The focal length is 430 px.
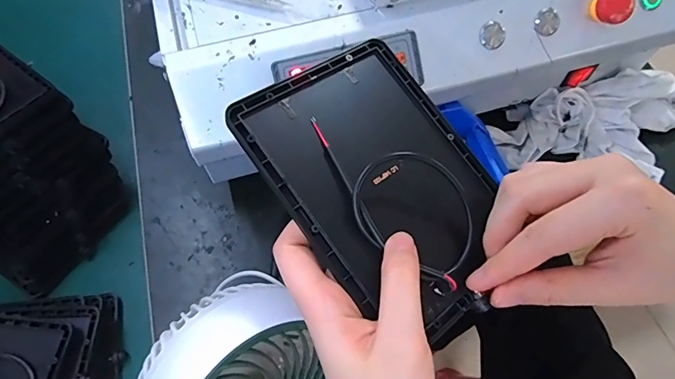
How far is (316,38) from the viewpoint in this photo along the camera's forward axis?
1.067ft

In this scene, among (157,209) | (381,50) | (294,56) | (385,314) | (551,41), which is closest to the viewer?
(385,314)

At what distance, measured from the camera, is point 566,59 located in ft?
1.205

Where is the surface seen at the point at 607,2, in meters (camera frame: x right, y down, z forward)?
(0.216, -0.149, 0.340)

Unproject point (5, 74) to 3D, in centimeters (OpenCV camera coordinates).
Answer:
(-29.8, -10.4, 38.3)

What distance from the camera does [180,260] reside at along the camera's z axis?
0.402 metres

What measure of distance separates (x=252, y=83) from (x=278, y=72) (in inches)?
0.84

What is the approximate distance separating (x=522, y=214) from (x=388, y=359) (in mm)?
100

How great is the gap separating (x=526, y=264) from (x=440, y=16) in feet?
0.718

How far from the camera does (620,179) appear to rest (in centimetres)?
19.6

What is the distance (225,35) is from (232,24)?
0.46 inches

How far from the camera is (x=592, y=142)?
43.3cm

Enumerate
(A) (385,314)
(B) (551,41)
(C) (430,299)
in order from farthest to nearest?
(B) (551,41)
(C) (430,299)
(A) (385,314)

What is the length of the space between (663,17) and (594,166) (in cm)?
27.0

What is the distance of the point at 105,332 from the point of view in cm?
37.8

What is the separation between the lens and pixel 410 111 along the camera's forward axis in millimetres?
268

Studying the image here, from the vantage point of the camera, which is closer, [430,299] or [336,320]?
[336,320]

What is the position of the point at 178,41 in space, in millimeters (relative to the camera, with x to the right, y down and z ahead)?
(-120, -111, 321)

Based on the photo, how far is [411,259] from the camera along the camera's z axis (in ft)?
0.676

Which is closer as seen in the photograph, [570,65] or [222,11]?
[222,11]

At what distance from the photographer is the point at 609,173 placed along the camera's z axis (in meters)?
0.201

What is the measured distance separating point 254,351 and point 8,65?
0.362m

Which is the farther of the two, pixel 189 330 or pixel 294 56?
pixel 294 56
